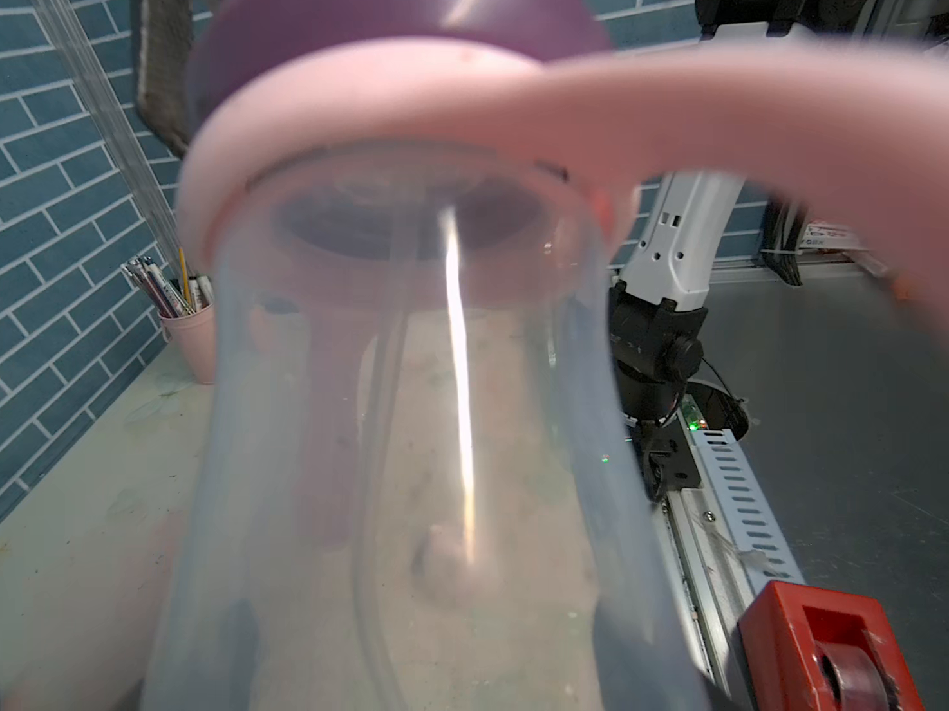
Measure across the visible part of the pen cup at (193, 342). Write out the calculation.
True size ≈ 10.6 cm
Edge pixels: (187, 315), (202, 383)
Apparent size = sqrt((202 - 187)^2 + (383 - 315)^2) = 70 px
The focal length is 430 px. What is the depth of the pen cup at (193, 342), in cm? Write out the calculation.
Distance = focal length * true size / apparent size = 430 * 10.6 / 70 = 65.1 cm
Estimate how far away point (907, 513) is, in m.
0.376
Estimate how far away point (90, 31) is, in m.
0.634
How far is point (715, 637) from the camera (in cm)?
33.4
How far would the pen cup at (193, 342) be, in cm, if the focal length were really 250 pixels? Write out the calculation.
Distance = focal length * true size / apparent size = 250 * 10.6 / 70 = 37.9 cm
